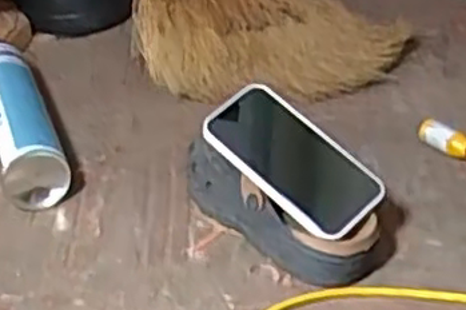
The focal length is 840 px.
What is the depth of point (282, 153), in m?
0.69
